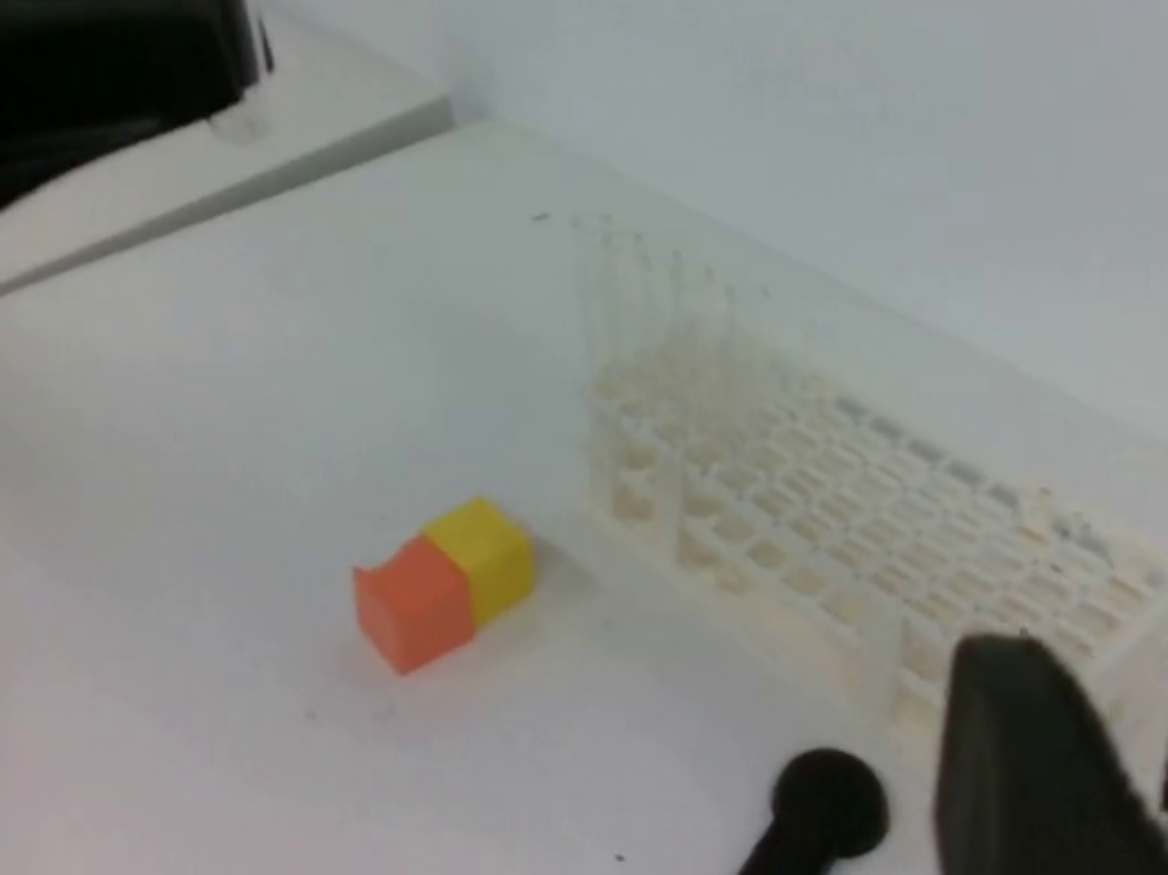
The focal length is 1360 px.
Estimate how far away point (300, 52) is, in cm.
108.0
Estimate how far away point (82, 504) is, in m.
0.652
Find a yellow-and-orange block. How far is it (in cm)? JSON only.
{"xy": [464, 570], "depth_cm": 56.3}
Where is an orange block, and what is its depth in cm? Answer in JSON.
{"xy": [415, 599], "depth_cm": 55.1}
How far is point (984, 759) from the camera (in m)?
0.099
